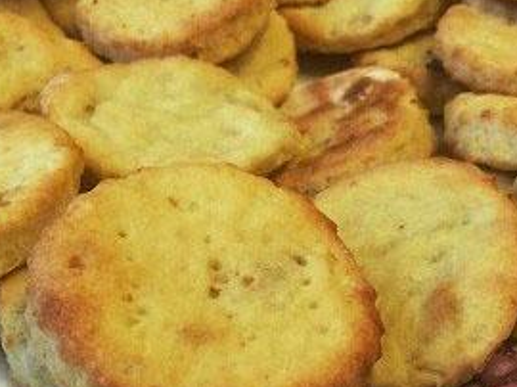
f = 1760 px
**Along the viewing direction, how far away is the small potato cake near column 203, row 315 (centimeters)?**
The estimated depth of the small potato cake near column 203, row 315 from the camera is 31.3 cm.

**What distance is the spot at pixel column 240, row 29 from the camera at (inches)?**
The spot at pixel column 240, row 29 sits 15.8 in from the camera.

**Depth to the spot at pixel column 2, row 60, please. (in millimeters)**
The distance between the lens and the spot at pixel column 2, row 60 is 396 mm.

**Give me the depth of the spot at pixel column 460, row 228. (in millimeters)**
The estimated depth of the spot at pixel column 460, row 228 from the camera is 348 mm.

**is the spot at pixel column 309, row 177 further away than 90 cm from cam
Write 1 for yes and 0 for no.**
0

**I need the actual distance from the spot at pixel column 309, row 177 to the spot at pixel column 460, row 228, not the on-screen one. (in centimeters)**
As the crow flies, the spot at pixel column 309, row 177 to the spot at pixel column 460, row 228 is 5.0 cm.

